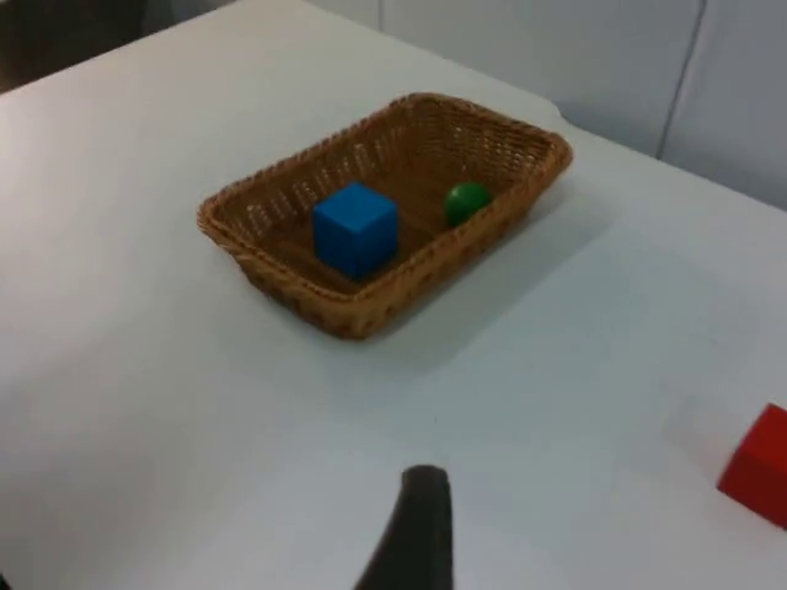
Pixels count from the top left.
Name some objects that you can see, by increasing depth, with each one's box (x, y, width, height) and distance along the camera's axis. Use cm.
red cube: [718, 404, 69, 125]; 45.3 cm
blue cube: [312, 183, 86, 97]; 57.4 cm
green ball: [445, 182, 47, 45]; 63.1 cm
brown wicker basket: [198, 93, 374, 246]; 74.4 cm

